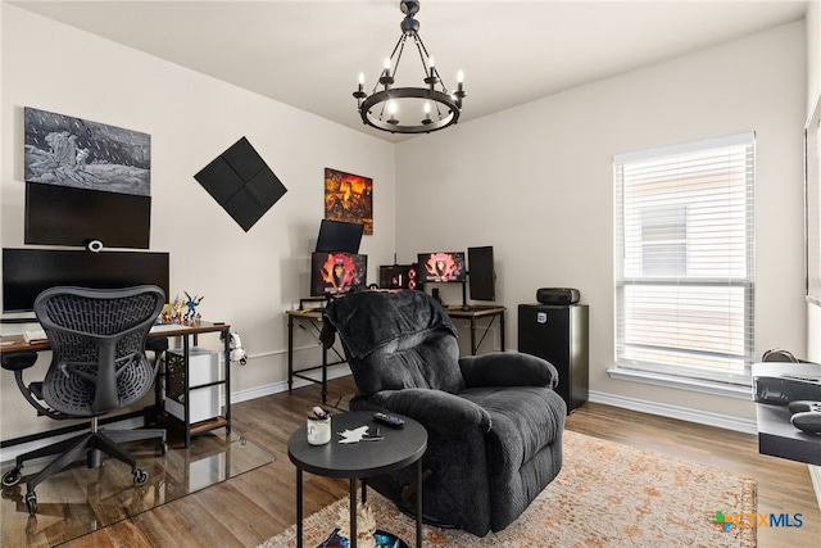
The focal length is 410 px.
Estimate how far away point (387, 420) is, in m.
1.68
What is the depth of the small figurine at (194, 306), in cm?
315.8
